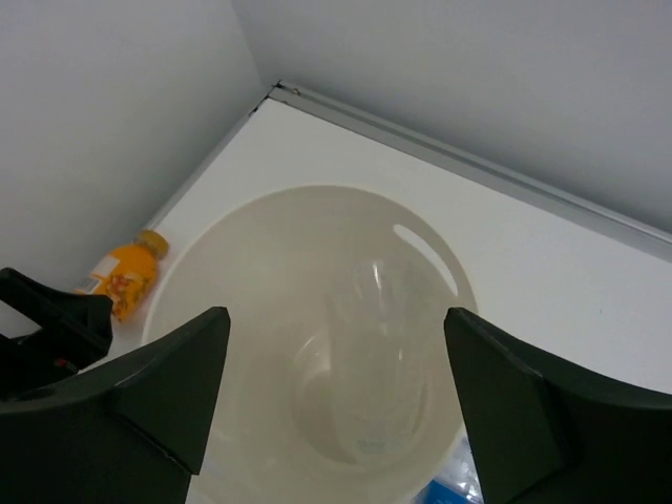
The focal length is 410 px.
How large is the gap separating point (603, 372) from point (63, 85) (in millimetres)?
692

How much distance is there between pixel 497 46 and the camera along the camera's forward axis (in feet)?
1.429

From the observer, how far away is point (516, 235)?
0.492 meters

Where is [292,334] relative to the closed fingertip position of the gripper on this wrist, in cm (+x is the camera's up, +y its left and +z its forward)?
(-4.4, 4.1, 20.2)

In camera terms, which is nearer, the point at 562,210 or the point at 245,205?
the point at 245,205

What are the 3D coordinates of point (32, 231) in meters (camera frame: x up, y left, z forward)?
(0.034, 0.415, 0.544)

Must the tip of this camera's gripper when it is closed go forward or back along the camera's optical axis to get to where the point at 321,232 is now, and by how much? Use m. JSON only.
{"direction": "forward", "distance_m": 0.150}

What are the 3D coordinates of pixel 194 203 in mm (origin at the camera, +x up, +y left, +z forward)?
(76, 209, 578)

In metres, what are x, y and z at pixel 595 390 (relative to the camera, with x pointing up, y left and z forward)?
(-0.024, -0.045, 0.073)

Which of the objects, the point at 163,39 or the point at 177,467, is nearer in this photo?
the point at 177,467

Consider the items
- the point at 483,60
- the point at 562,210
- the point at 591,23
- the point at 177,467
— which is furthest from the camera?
the point at 562,210

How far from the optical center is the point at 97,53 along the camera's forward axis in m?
0.512

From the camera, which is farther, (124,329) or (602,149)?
(124,329)

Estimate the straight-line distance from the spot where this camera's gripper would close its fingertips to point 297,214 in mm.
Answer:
143

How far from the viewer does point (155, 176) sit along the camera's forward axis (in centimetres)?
67.0

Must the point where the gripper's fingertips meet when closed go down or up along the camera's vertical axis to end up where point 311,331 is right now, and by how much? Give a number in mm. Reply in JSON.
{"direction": "down", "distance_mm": 43}

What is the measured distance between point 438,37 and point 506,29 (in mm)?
81

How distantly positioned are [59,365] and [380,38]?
0.493 meters

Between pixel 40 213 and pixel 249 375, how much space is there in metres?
0.428

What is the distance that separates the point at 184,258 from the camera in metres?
0.253

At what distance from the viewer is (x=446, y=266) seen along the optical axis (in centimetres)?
24.9

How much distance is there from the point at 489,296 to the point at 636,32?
278 millimetres

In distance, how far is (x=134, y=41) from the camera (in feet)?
1.784

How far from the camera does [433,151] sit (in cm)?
57.1

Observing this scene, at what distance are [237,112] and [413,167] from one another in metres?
0.381

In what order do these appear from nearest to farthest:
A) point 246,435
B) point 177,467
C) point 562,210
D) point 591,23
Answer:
1. point 177,467
2. point 246,435
3. point 591,23
4. point 562,210

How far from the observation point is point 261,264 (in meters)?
0.298
